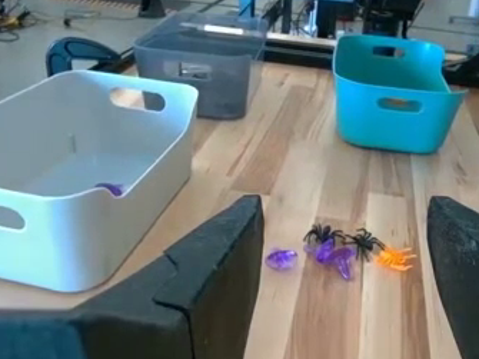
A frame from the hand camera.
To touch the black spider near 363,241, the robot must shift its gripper 1.3 in right, 5.8 in down and 8.9 in forward.
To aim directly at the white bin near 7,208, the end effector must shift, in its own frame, down.
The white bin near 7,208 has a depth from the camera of 11.2 in.
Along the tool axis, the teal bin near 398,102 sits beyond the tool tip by 15.5 in.
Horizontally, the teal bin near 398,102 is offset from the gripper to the right.
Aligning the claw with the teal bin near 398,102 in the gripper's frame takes 3.4 in right and 3.1 in down.
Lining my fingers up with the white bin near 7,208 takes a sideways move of 7.8 in left.
